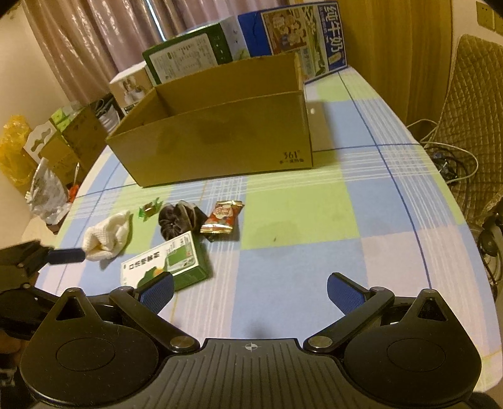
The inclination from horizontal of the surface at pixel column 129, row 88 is 89 degrees.
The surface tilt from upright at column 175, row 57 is 1 degree.
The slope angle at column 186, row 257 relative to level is 1 degree.
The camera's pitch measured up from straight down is 43 degrees.
